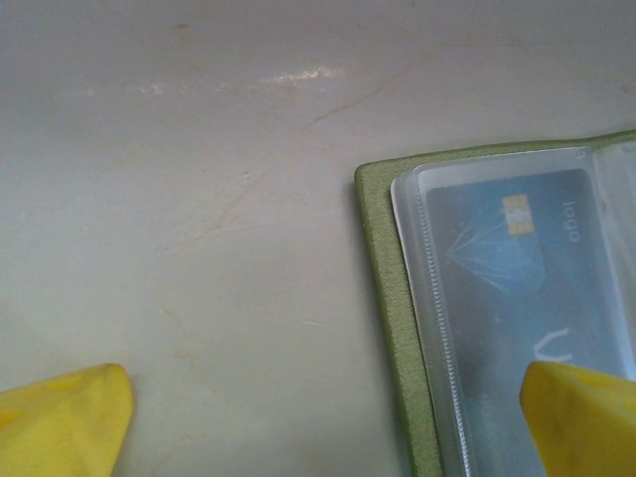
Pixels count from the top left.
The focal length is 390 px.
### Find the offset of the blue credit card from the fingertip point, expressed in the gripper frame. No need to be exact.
2 in to the right, 1 in up, 1 in forward

